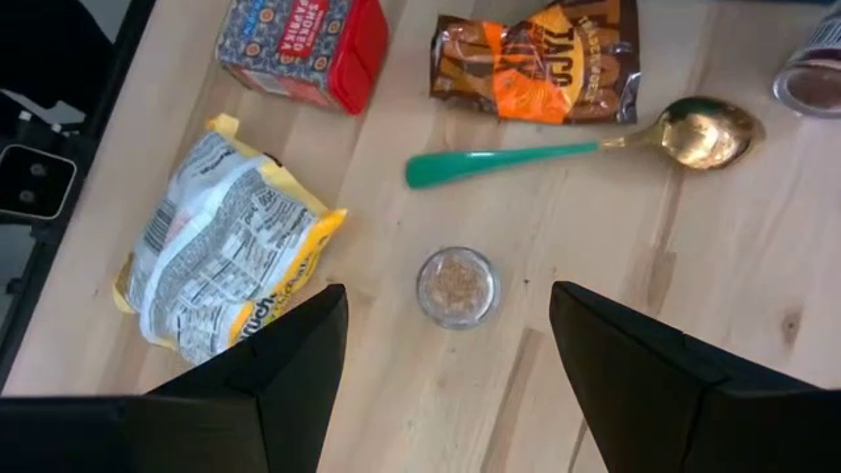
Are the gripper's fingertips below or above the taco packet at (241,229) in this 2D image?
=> The gripper's fingertips appear below the taco packet at (241,229) in the 2D image.
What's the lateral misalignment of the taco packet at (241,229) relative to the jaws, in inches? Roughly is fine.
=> 4in left to line up with the taco packet at (241,229).
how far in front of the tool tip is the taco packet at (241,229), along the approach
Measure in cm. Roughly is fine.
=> Around 12cm to go.
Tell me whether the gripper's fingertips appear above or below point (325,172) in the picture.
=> In the picture, the gripper's fingertips are below point (325,172).
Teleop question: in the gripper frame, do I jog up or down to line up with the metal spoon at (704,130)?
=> For pointing at the metal spoon at (704,130), the required vertical shift in the gripper's frame is up.
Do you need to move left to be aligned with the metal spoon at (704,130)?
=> no
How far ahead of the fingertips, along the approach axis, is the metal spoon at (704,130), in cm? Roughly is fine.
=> Estimated 14cm.
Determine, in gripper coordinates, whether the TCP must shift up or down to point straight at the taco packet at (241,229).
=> To aim directly at the taco packet at (241,229), the end effector must shift, in its own frame, down.
